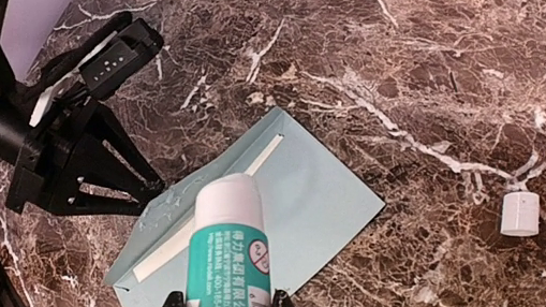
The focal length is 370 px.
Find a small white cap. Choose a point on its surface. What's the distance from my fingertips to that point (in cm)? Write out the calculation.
Where the fingertips would meet: pixel (227, 306), depth: about 9.4 cm
Small white cap: pixel (230, 200), depth: about 10.3 cm
Forward = object depth - fingertip depth = 10.3 - 9.4 = 0.9 cm
Right of the fingertips: about 0.1 cm
Down from the fingertips: about -2.9 cm
Straight-line distance = sqrt(forward^2 + right^2 + down^2) = sqrt(0.9^2 + 0.1^2 + (-2.9)^2) = 3.0 cm
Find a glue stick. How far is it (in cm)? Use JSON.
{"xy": [227, 293], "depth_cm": 8.1}
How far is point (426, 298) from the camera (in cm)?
18.2
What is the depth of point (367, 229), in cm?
22.0
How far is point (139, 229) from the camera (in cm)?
30.1
